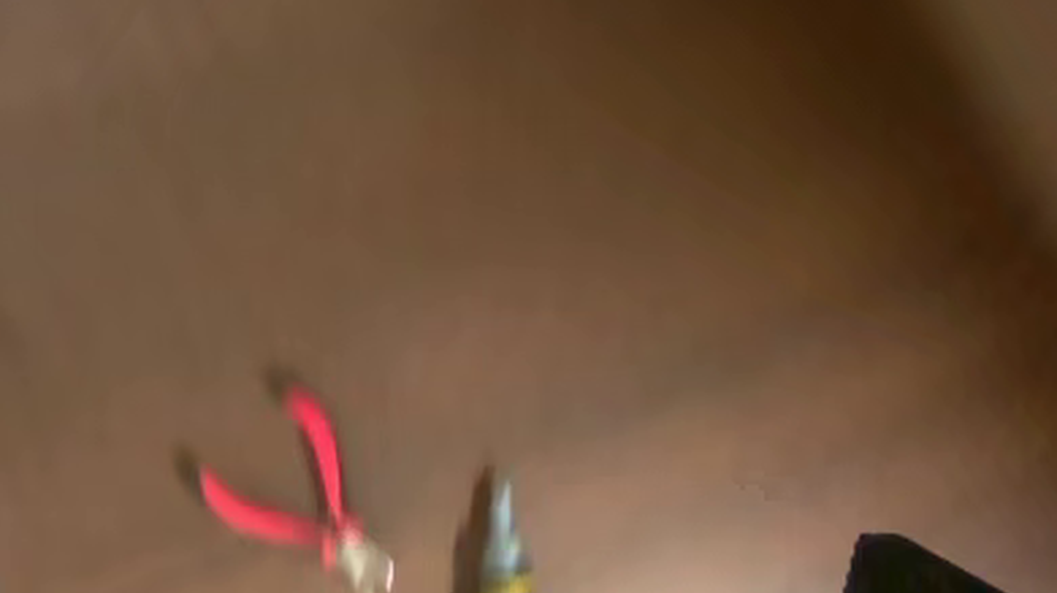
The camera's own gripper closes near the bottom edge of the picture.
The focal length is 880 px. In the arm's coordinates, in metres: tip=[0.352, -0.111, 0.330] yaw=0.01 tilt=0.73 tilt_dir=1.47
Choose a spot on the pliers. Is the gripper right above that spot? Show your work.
Pliers: at (353, 556)
Where the gripper would land: (347, 531)
Offset right in the image ≈ 0.003 m
Offset up in the image ≈ -0.011 m
Image right, in the arm's axes = (cos(yaw), sin(yaw)) = (cos(0.01), sin(0.01)) = (1.000, 0.010)
Image up, in the arm's axes = (-sin(yaw), cos(yaw)) = (-0.010, 1.000)
Move = offset right * image right + offset up * image up = 0.003 * (1.000, 0.010) + (-0.011) * (-0.010, 1.000) = (0.003, -0.011) m
Target = tip + move = (0.352, -0.111) + (0.003, -0.011) = (0.355, -0.122) m
Length of the move = sqrt(0.003^2 + (-0.011)^2) = 0.011 m
Lined up (within 0.02 m)? 0.011 < 0.02, so yes
